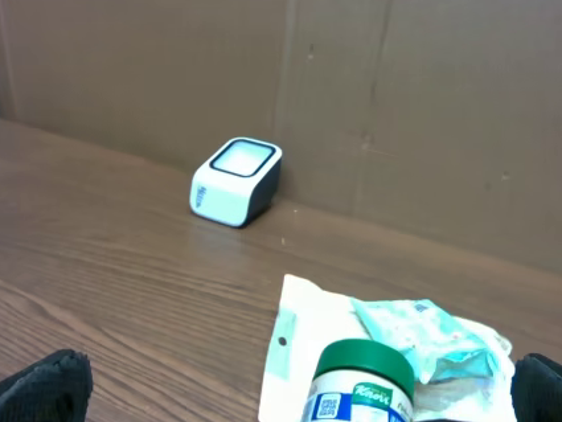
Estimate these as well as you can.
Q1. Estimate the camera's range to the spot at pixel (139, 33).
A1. Somewhere near 0.732 meters.

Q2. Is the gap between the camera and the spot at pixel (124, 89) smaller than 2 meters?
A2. yes

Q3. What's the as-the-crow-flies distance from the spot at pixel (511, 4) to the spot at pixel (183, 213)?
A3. Just about 0.481 meters.

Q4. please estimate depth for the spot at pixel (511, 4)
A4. 0.474 meters, roughly.

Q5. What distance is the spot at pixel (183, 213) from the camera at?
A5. The camera is 0.601 meters from the spot at pixel (183, 213).

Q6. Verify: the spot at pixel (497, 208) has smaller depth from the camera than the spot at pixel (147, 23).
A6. yes

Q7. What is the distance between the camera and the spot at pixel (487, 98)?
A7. Looks like 0.517 meters.

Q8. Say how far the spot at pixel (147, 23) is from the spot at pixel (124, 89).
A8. Roughly 0.128 meters in a straight line.

